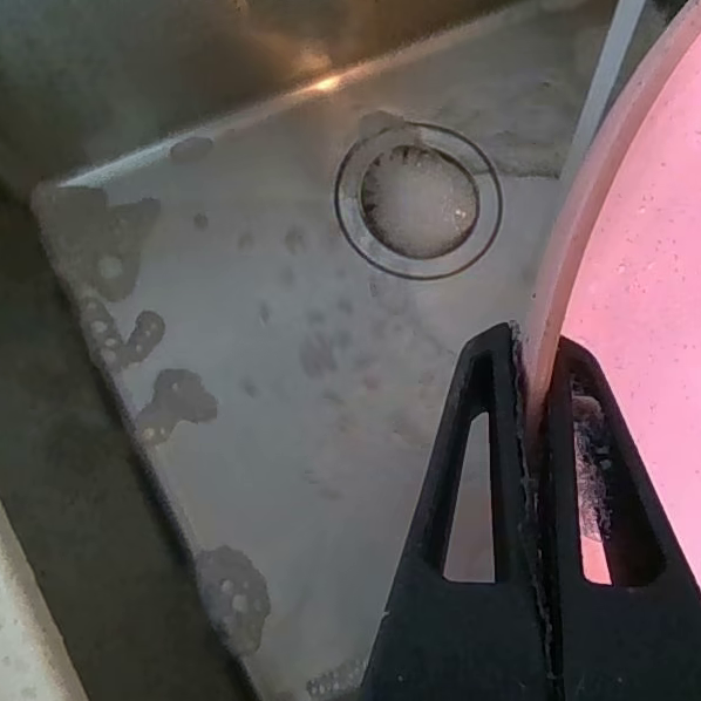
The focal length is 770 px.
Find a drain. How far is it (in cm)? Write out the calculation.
Position in the image: (419, 182)
Opposite edges: (337, 186), (499, 216)
Size in pixels = √((499 - 337)² + (216 - 186)²) = 165 px
Real size ≈ 11.7 cm
Distance = focal length · real size / size in pixels = 770 · 11.7 / 165 = 54.6 cm
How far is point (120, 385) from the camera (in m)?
0.480
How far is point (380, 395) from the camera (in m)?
0.506
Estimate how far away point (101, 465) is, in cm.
40.6
